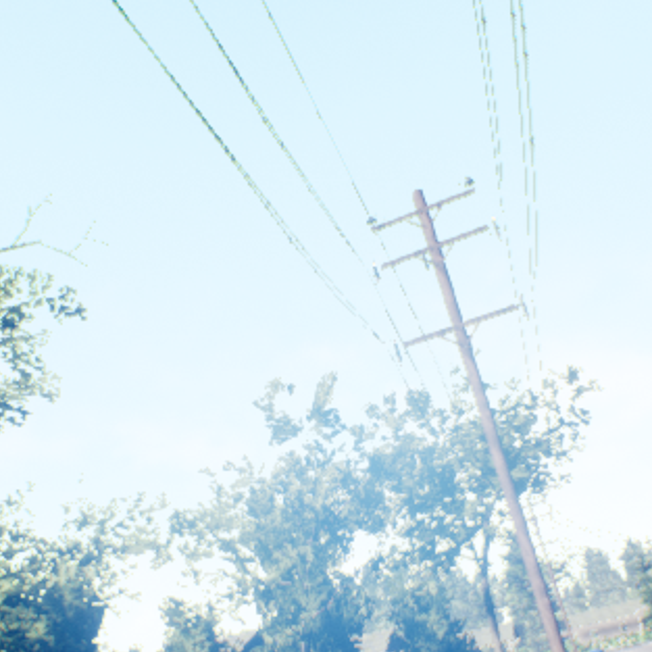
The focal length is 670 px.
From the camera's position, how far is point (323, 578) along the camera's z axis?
24386 millimetres

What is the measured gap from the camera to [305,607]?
1464 cm

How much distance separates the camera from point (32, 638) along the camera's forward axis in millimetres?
8926

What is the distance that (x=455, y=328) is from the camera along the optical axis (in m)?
11.8

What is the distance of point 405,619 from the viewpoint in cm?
2293

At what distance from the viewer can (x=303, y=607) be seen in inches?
575

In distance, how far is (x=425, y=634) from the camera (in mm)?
21642
